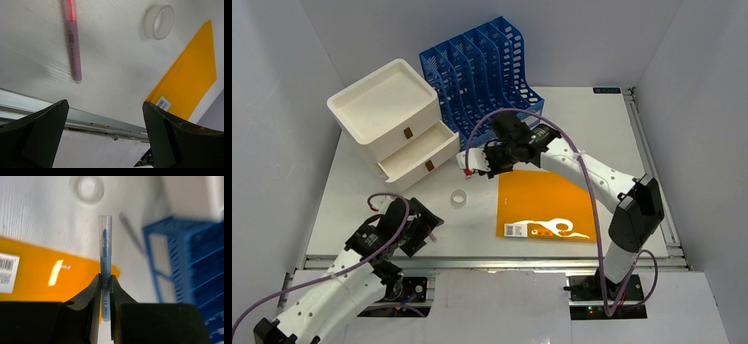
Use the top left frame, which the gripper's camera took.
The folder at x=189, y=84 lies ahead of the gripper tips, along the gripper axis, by eighteen centimetres.
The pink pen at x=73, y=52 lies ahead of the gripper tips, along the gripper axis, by six centimetres.
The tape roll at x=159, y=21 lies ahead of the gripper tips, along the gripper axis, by fifteen centimetres.
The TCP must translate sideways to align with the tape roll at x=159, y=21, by nine centimetres to the right.
